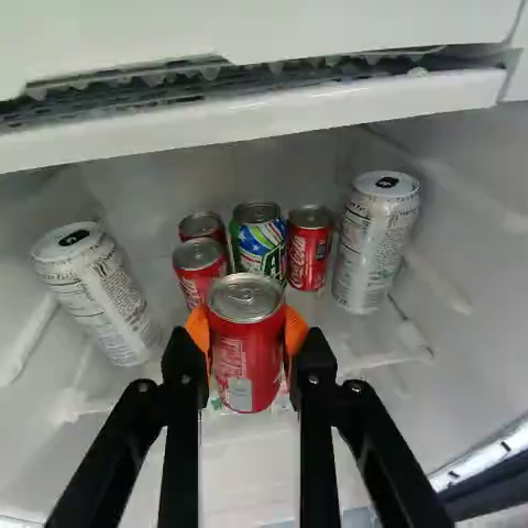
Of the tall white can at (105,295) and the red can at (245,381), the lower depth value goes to the red can.
